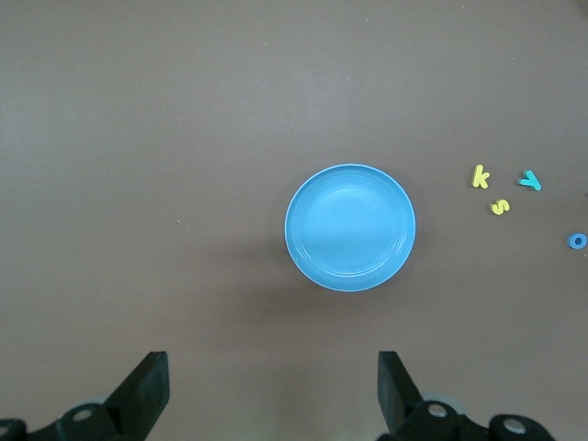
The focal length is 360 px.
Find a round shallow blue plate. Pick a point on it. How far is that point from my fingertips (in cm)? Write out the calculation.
Where the fingertips would meet: pixel (274, 359), depth: about 16.4 cm
Round shallow blue plate: pixel (350, 229), depth: about 55.6 cm
Ahead = object depth - fingertip depth = 55.6 - 16.4 = 39.2 cm
Right of the fingertips: about 9.4 cm
Down from the fingertips: about -5.5 cm
Distance = sqrt(ahead^2 + right^2 + down^2) = sqrt(39.2^2 + 9.4^2 + (-5.5)^2) = 40.7 cm
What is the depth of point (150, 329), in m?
0.610
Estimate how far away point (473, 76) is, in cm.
51.4
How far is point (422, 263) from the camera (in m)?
0.567
